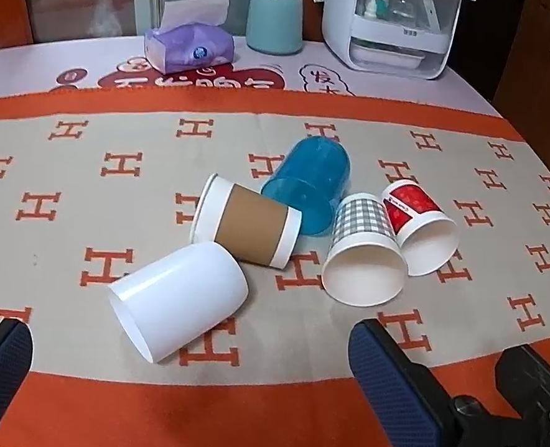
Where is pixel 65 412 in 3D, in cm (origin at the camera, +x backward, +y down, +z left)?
(-21.9, 13.8, 14.1)

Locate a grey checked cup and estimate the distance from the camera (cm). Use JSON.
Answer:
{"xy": [363, 257], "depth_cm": 31.6}

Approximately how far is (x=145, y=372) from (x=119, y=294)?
0.067m

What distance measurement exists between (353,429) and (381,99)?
20.69 inches

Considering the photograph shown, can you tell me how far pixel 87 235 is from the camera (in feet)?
1.086

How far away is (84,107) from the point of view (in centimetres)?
48.5

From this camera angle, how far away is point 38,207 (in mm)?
343

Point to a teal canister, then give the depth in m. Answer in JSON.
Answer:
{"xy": [274, 18], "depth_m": 0.634}

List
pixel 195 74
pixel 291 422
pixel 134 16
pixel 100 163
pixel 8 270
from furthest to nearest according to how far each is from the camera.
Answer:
pixel 134 16 → pixel 195 74 → pixel 100 163 → pixel 8 270 → pixel 291 422

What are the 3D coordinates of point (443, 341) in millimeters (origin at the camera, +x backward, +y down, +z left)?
(-315, 105, -159)

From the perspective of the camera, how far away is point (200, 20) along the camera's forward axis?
1.886 ft

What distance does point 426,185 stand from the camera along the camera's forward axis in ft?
1.533

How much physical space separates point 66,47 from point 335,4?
548 mm

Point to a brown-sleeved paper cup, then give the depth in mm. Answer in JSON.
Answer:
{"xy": [247, 229], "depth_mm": 299}

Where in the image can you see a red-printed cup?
[422,229]

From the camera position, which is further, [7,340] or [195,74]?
[195,74]

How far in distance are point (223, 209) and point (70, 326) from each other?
6.14 inches

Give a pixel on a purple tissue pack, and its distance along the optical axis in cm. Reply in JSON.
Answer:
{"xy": [188, 45], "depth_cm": 56.8}

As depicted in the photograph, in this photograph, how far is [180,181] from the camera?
0.403m

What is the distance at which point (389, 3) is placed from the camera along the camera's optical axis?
60.6cm

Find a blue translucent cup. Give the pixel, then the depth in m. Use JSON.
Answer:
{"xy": [306, 184], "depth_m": 0.339}

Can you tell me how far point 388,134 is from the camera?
0.538 m

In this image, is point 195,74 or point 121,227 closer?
point 121,227
